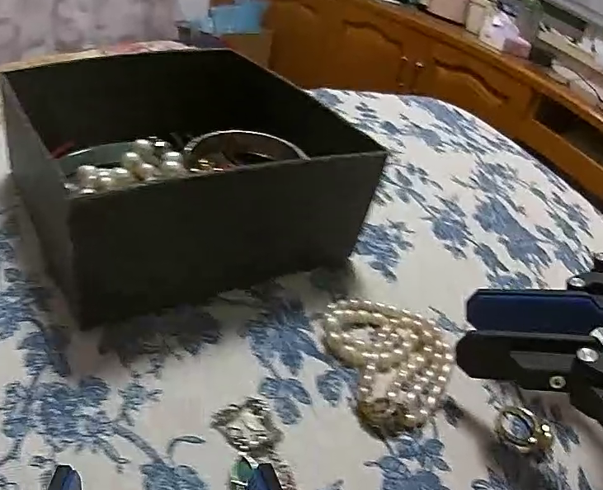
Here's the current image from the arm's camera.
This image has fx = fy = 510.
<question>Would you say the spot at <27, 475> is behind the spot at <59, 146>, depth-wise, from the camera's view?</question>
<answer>no</answer>
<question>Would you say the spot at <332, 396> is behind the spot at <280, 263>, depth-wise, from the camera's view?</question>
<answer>no</answer>
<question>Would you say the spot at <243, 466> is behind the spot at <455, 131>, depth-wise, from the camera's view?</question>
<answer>no</answer>
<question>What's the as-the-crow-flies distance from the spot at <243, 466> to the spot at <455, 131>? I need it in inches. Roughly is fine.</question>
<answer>15</answer>
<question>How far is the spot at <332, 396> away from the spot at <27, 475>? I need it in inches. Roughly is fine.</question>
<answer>4</answer>
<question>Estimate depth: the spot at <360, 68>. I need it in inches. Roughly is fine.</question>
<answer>66</answer>
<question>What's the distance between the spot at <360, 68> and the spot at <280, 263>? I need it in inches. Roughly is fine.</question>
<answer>63</answer>
